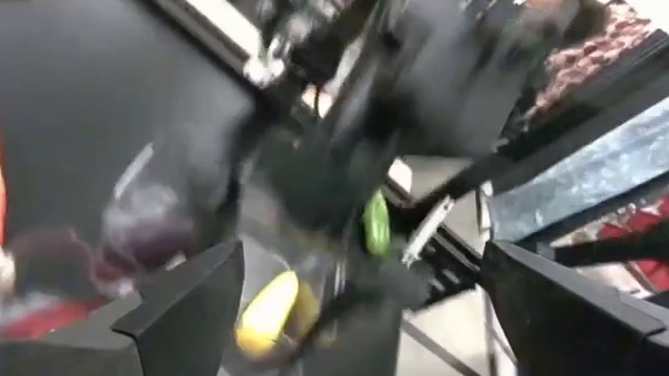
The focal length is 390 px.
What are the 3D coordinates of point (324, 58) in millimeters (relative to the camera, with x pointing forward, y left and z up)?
(659, 16, 217)

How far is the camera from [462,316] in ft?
7.565

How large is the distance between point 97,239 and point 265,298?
19.4 cm

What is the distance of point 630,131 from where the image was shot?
9.896 ft

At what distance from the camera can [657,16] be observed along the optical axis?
136.58 inches

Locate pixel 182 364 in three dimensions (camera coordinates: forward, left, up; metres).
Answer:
(0.071, 0.028, -0.032)

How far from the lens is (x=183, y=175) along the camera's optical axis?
52.6 centimetres

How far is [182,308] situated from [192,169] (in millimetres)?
504

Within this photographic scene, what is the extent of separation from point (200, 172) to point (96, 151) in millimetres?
131

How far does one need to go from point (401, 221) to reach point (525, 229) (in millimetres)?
2271

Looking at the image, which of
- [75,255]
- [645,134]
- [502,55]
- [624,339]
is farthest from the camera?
[645,134]

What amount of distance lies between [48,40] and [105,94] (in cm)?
9.7

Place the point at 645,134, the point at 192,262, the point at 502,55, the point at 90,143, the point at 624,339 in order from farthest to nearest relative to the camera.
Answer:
1. the point at 645,134
2. the point at 90,143
3. the point at 502,55
4. the point at 192,262
5. the point at 624,339

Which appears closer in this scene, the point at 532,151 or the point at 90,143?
the point at 90,143

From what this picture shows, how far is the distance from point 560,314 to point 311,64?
0.658m

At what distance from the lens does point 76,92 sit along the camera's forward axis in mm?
489

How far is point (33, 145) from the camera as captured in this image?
1.372ft

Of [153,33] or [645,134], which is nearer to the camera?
[153,33]

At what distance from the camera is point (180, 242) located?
47.0 centimetres

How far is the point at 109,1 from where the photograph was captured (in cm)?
61.3

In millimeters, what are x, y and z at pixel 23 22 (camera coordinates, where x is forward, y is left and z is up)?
(494, 396, 211)

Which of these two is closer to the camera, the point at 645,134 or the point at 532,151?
the point at 532,151

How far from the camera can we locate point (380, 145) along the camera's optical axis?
24.5 cm
